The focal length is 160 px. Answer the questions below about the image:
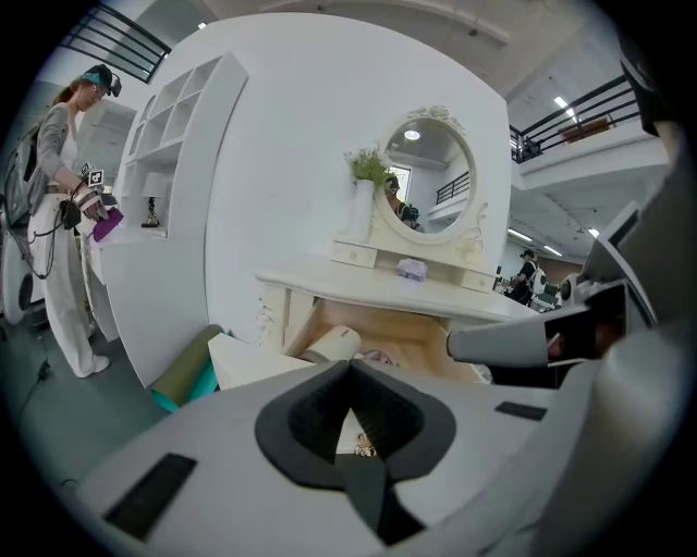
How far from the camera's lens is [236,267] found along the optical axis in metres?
0.808

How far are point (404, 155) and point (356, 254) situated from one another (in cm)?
52.7

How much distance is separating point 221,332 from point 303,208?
0.965 m

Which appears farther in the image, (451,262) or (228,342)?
(451,262)

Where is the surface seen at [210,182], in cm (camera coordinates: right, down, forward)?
(-78.1, -53.3, 70.8)

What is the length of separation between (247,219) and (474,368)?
1000 mm

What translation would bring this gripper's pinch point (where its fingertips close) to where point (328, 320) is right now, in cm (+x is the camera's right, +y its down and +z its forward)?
(-5.6, 6.9, 31.3)

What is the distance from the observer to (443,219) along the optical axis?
671 millimetres

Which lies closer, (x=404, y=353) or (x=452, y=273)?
(x=404, y=353)

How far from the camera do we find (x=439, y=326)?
0.351 m

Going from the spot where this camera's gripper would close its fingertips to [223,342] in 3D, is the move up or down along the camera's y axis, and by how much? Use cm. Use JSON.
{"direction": "down", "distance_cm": 2.5}

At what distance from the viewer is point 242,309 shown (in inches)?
33.81

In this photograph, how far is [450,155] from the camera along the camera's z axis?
23.66 inches

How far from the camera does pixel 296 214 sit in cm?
71.8

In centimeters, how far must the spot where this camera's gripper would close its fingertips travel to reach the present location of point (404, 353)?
31.2

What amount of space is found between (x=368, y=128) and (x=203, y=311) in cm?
140.8

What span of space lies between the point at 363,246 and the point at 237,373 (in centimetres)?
53.1

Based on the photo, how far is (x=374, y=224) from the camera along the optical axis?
685 mm

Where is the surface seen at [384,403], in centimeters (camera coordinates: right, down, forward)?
(1.7, 5.8, 6.2)

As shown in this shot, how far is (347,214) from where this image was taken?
691 mm

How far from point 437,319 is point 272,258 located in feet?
2.436

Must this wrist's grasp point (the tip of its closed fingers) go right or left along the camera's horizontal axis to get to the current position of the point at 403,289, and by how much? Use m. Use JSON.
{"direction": "right", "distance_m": 0.136}

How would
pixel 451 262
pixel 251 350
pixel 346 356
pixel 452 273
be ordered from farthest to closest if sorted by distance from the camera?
pixel 452 273, pixel 451 262, pixel 346 356, pixel 251 350

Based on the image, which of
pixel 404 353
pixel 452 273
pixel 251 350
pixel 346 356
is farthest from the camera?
pixel 452 273

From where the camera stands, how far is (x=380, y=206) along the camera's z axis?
25.95 inches

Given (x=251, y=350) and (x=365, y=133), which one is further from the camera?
(x=365, y=133)

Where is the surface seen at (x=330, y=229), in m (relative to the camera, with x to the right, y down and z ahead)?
(-0.071, -0.203, 0.713)
